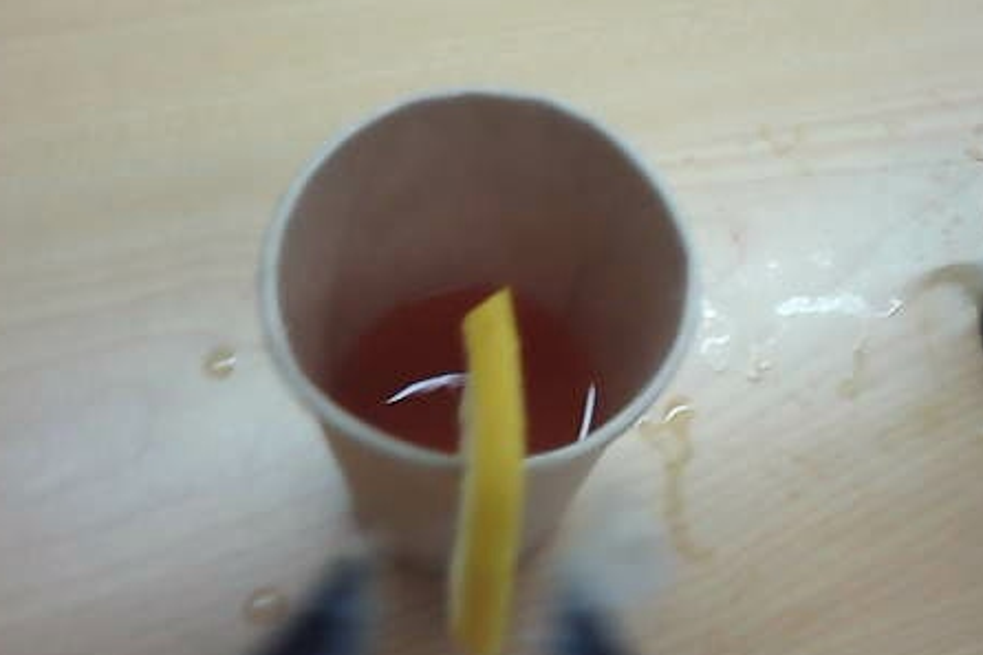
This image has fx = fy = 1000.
The distance separating the slice from the fingertips is 2.8 cm.
Along the camera's viewing axis, the cup is 18.7 cm out.
Lining my fingers up with the cup takes a sideways move of 3.2 cm left.
